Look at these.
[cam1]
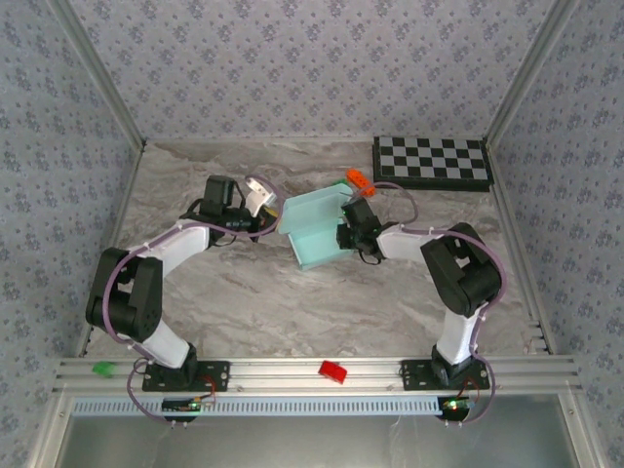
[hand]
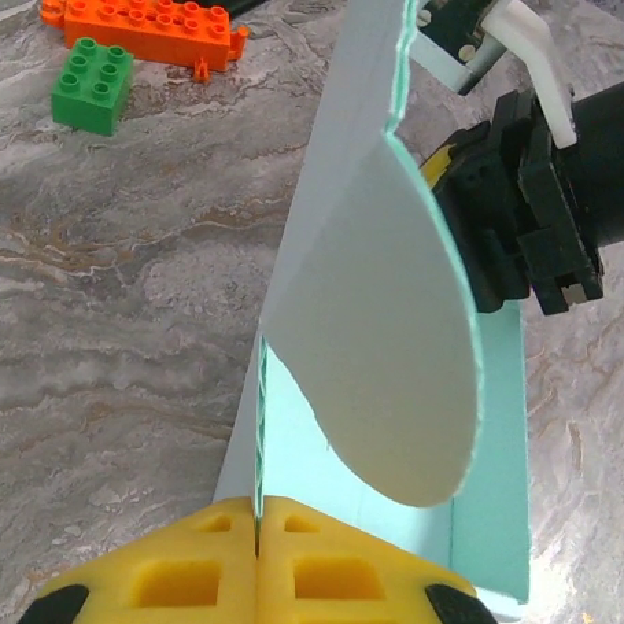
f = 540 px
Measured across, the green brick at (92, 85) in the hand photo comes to 1.4 inches.
